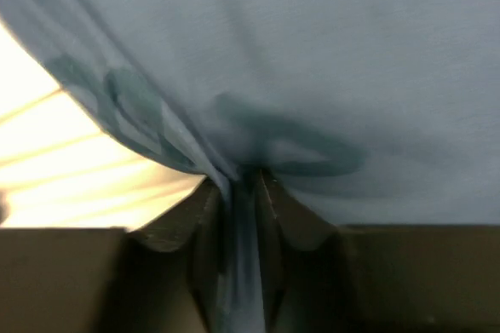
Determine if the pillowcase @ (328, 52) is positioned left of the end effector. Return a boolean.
False
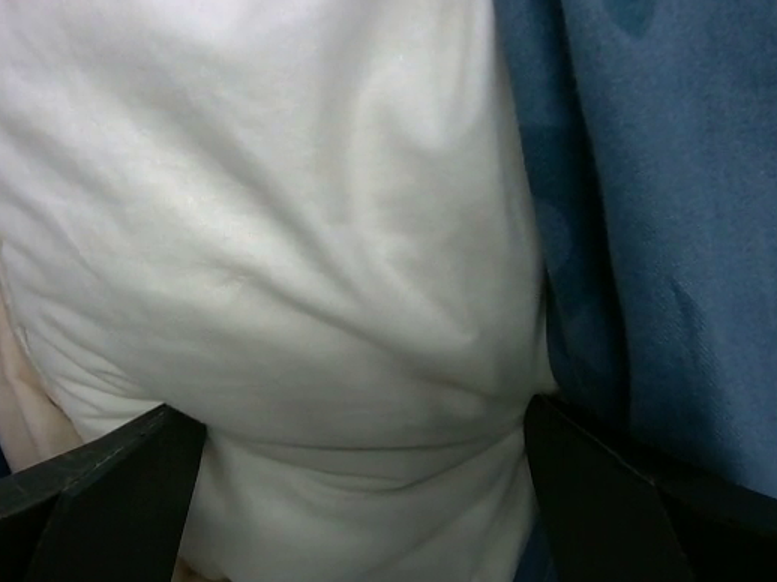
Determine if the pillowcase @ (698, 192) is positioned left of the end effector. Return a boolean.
False
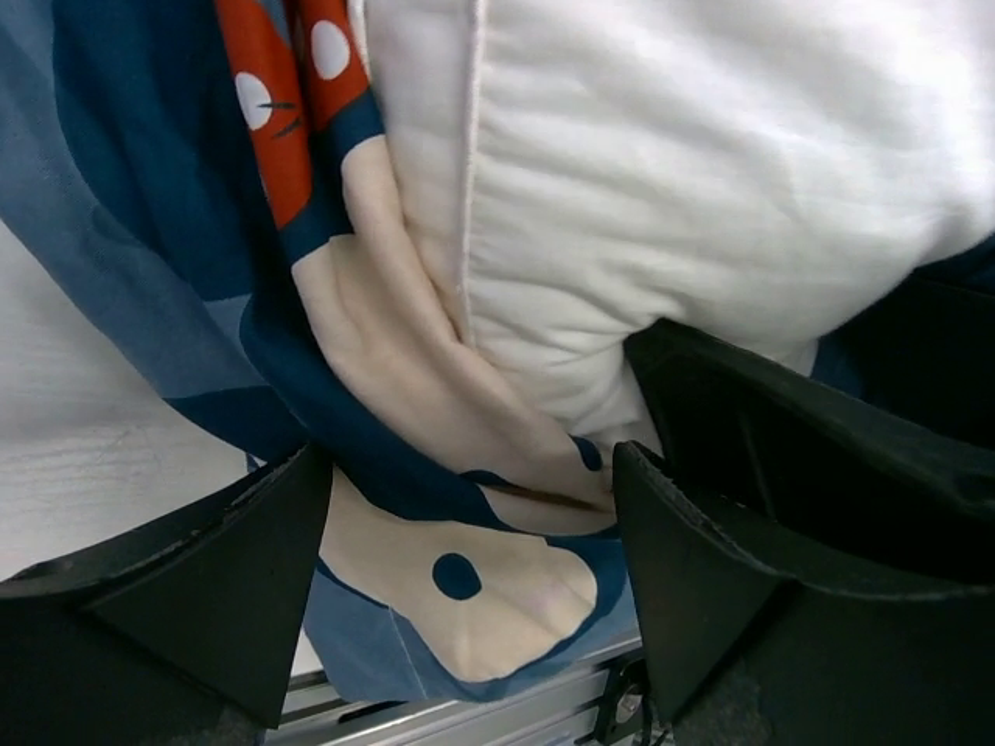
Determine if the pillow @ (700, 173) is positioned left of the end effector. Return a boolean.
False
